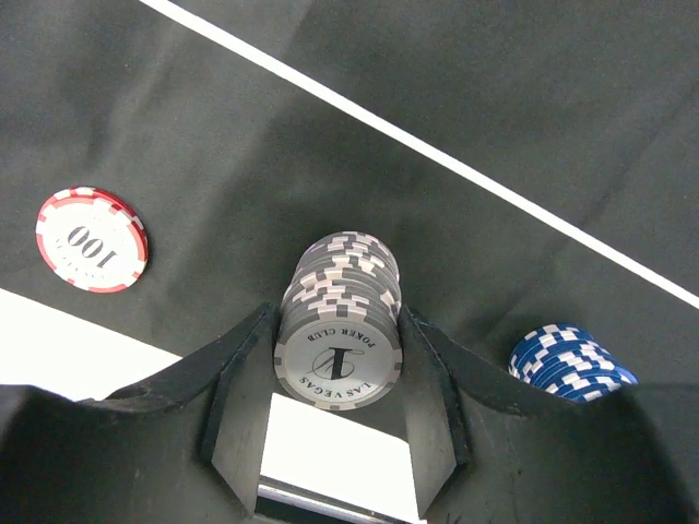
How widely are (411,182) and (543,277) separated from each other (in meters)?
0.070

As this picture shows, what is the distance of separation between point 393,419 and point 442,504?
0.420 feet

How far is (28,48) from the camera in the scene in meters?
0.136

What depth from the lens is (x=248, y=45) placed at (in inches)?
5.38

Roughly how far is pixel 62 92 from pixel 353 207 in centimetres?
10.6

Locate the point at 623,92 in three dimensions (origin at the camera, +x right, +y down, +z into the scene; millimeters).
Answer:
(94, -57, 144)

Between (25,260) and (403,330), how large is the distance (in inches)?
5.99

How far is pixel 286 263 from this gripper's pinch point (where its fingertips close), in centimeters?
3.6

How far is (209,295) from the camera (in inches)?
7.01

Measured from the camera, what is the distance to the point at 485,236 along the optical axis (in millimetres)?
168

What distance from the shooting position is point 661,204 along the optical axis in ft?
0.534

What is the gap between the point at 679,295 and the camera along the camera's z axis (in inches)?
7.13

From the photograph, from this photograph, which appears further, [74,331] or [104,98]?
[74,331]

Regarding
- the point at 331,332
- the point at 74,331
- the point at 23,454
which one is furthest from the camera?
the point at 74,331

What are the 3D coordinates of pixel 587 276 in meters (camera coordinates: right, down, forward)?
(0.099, 0.007, 0.176)

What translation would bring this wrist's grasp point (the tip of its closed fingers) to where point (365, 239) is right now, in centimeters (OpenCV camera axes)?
(1.0, -2.6, 1.0)

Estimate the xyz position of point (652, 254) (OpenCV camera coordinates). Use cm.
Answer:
(12.4, -0.2, 17.2)

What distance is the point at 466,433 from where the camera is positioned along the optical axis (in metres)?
0.071

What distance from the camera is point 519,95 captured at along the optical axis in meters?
0.145

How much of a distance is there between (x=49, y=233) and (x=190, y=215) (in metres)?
0.052

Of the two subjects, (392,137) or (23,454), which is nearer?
(23,454)

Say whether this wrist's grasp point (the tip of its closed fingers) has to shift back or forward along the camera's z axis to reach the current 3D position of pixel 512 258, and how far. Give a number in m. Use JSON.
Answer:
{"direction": "forward", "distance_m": 0.023}

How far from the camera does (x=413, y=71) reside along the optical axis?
0.141 meters

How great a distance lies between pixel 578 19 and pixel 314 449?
21.5cm

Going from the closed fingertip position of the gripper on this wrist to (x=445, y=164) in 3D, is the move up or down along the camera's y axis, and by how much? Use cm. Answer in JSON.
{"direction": "up", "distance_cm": 5.3}

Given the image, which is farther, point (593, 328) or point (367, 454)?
point (367, 454)

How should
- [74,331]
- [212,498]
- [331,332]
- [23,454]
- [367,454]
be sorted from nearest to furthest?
[23,454]
[212,498]
[331,332]
[74,331]
[367,454]
